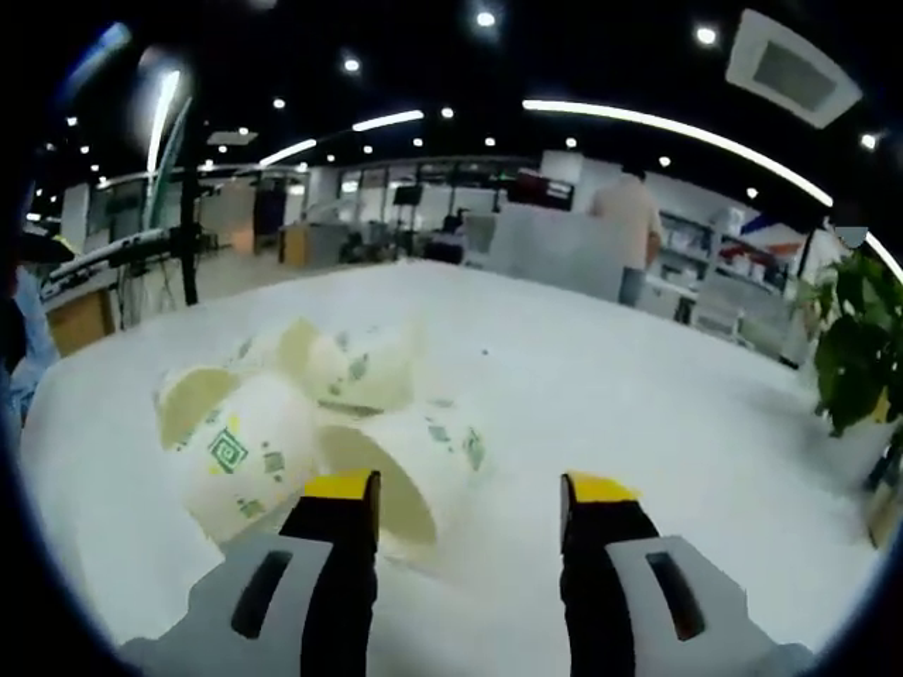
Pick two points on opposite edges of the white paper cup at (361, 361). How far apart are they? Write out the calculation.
True span ~ 5.7 cm
Edges: (355, 407), (366, 330)
Span in the image = sqrt((366 - 355)**2 + (407 - 330)**2) = 78 px
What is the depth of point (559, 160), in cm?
426.9
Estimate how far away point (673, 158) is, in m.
3.29
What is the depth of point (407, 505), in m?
0.10
